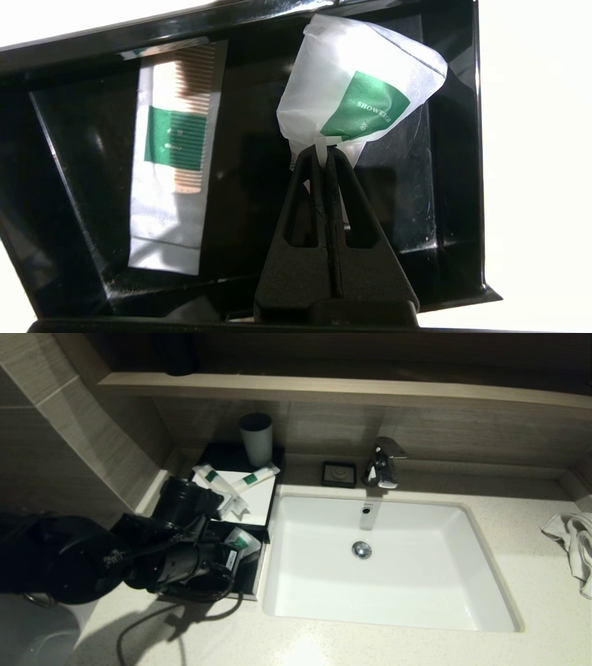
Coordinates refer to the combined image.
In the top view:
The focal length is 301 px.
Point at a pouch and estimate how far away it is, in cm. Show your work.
Pixel: (358, 99)
Endpoints: (342, 150), (383, 28)
Size in pixels = √((383 - 342)² + (150 - 28)²) = 129 px
Actual size ≈ 4.7 cm
Depth = focal length × actual size / size in pixels = 301 × 4.7 / 129 = 11.0 cm
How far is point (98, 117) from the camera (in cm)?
15.1
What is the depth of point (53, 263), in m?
0.146
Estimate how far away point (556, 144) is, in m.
0.170
